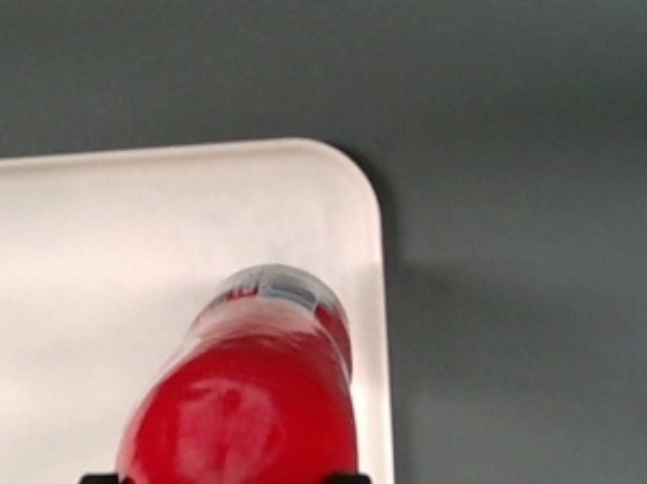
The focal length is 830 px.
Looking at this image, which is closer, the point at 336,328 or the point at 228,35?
the point at 336,328

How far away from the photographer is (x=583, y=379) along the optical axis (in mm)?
348

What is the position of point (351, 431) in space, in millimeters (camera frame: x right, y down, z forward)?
(6, 39, 173)

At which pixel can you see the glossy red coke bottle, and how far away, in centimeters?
(231, 461), 14.1 centimeters

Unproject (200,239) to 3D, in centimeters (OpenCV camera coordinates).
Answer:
(-5.2, -0.1, 34.8)

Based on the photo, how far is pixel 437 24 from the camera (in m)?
0.34

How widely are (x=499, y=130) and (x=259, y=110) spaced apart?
0.323 feet

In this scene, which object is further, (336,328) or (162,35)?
(162,35)

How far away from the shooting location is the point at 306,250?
0.35m

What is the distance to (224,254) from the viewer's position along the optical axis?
0.35 m

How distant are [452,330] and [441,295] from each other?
0.049ft

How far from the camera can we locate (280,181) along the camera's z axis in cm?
34.4

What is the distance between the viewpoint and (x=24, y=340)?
0.35 meters

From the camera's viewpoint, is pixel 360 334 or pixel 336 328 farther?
pixel 360 334

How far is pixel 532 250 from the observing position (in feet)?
1.13

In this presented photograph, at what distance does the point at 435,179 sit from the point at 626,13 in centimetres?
9.9

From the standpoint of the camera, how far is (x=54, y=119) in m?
0.35

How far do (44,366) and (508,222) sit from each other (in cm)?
20.7
